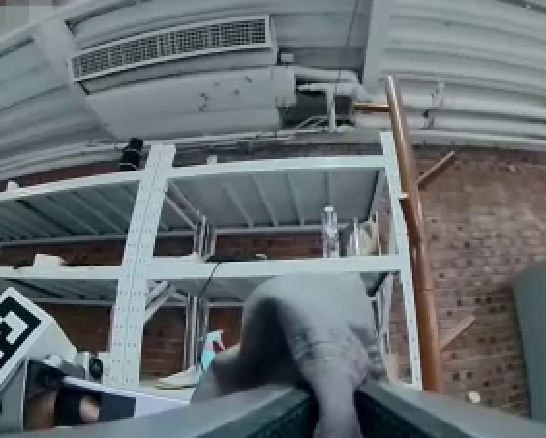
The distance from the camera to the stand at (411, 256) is 0.43 meters.
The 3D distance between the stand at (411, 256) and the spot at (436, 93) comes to 1.57 meters.
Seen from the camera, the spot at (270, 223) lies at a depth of 1.72 meters.
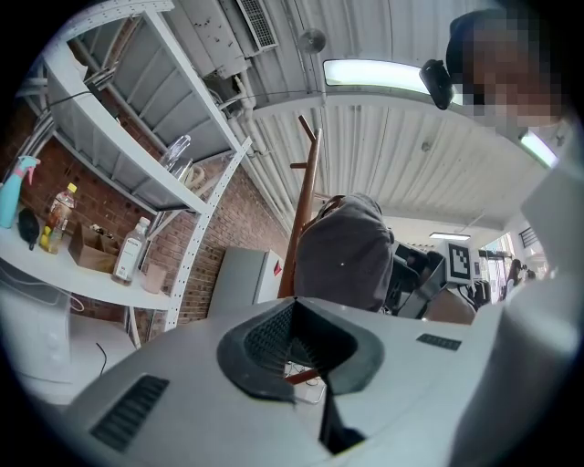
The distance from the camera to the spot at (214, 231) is 1.39 meters.
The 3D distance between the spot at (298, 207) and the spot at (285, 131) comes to 1.76 meters.
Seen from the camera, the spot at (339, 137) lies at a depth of 1.46 meters.
